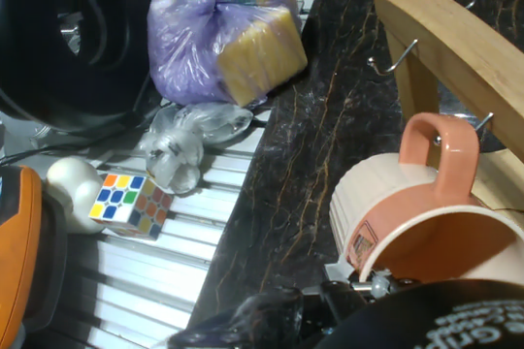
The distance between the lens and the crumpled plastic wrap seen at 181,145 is 19.1 inches.
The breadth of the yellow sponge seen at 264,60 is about 4.0 inches.
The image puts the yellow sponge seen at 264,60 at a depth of 19.5 inches.
